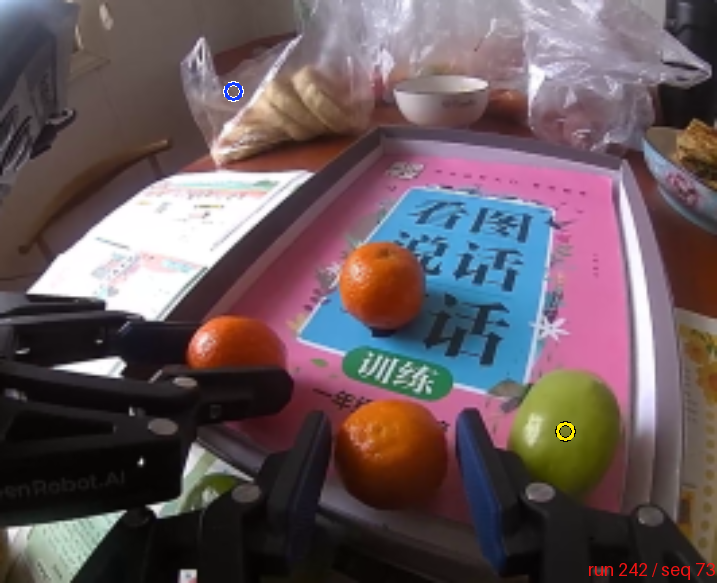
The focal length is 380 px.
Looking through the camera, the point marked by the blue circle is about 0.40 metres away.
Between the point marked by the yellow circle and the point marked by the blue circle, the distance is 0.47 metres.
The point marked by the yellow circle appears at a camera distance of 0.09 metres.
